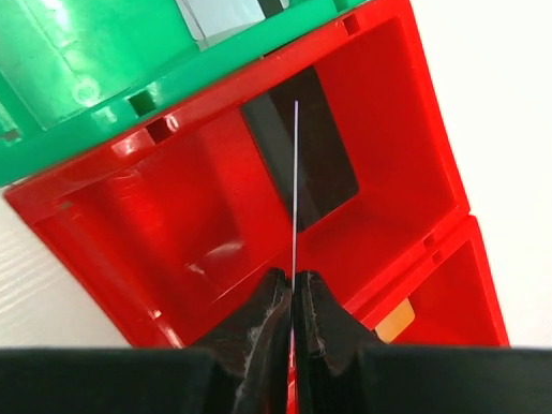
estimated depth of point x=257, y=238	0.25 metres
point x=354, y=213 depth value	0.26 metres
point x=464, y=252 depth (from camera)	0.23 metres
nearer of point x=105, y=217 and point x=89, y=286	Point x=89, y=286
